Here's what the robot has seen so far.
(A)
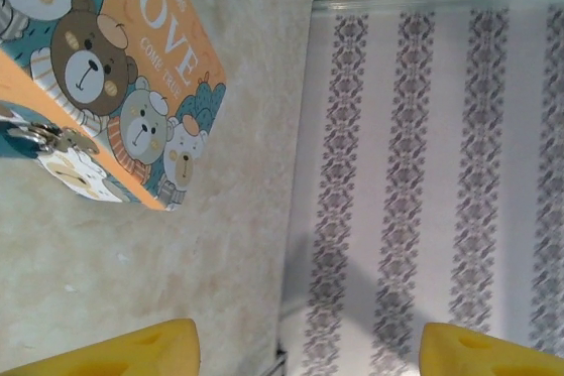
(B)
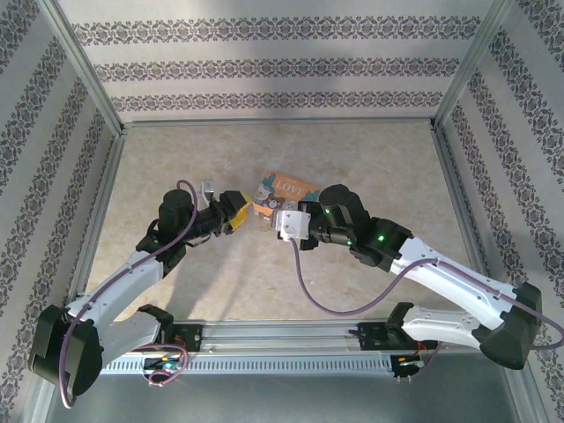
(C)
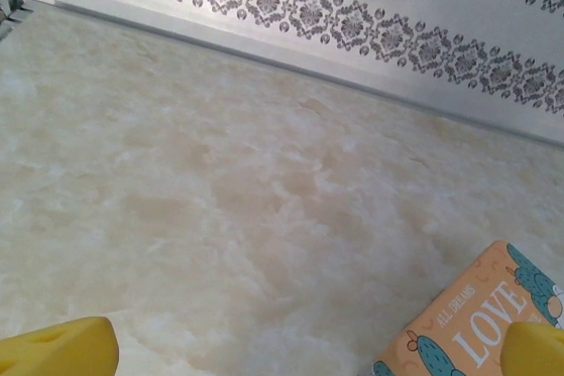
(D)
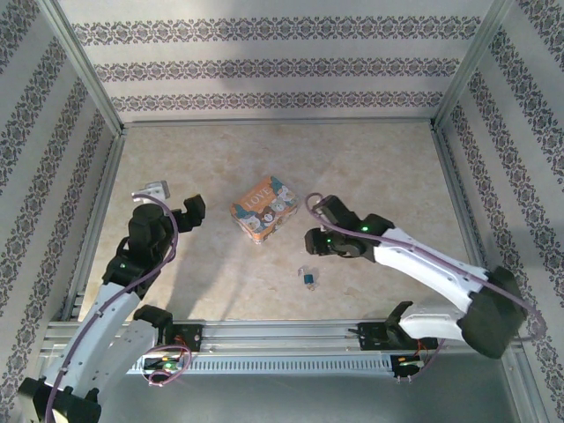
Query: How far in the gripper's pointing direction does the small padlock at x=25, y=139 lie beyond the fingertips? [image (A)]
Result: It's 13.4cm.
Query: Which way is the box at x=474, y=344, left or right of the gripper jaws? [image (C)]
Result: Looks like right.
